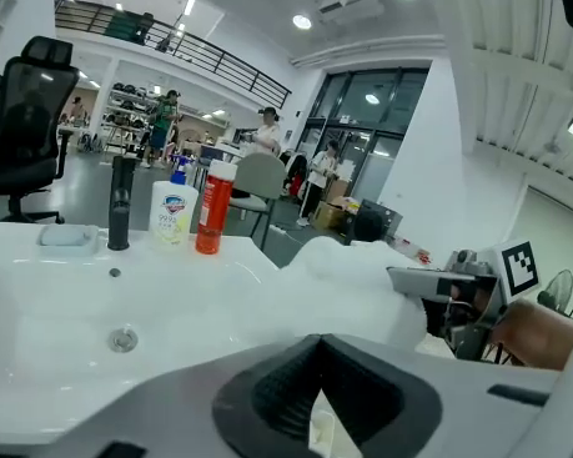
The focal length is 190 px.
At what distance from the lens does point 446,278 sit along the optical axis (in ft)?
0.51

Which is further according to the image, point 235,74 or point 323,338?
point 235,74

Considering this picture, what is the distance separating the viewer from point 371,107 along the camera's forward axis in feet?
13.83

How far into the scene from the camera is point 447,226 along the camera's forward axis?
8.245 ft

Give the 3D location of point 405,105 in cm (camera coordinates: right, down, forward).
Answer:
(268.7, -302.3, 352.8)

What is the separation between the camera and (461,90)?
1.26 m

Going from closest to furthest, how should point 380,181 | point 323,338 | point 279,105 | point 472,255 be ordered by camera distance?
point 323,338
point 472,255
point 380,181
point 279,105

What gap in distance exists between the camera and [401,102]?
3.60m

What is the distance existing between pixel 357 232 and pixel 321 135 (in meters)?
3.69

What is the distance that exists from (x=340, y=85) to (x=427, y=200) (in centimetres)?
473.6

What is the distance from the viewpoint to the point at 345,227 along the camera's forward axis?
3707mm

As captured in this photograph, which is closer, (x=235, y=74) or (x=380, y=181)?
(x=380, y=181)

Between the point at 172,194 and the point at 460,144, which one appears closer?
the point at 172,194

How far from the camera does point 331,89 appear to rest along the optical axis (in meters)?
5.33

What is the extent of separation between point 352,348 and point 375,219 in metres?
2.96

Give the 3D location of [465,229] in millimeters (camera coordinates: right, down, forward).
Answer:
(2898, -48, 2287)

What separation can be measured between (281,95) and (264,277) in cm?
748.0

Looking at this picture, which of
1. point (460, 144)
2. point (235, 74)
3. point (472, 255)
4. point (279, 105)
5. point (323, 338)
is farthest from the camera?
point (279, 105)

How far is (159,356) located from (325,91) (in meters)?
7.27

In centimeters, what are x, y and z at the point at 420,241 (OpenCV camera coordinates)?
(236.5, 19.8, 284.9)

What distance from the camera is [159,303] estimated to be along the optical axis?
0.867 feet

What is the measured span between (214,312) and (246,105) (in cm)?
694.0

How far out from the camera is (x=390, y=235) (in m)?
2.70
